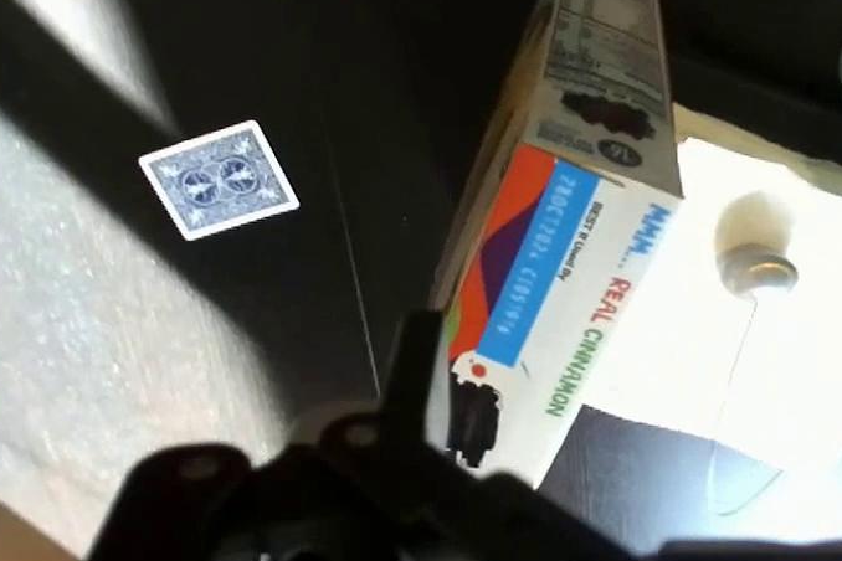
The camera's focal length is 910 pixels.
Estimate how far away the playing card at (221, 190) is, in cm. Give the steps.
True size ≈ 6.4 cm
Edge pixels: (203, 135), (233, 226)
Size in the image = sqrt((233 - 203)^2 + (226 - 135)^2) = 96 px
Depth = focal length * true size / size in the image = 910 * 6.4 / 96 = 60.7 cm
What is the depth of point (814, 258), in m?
0.474
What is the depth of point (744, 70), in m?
0.517
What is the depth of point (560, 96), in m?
0.273
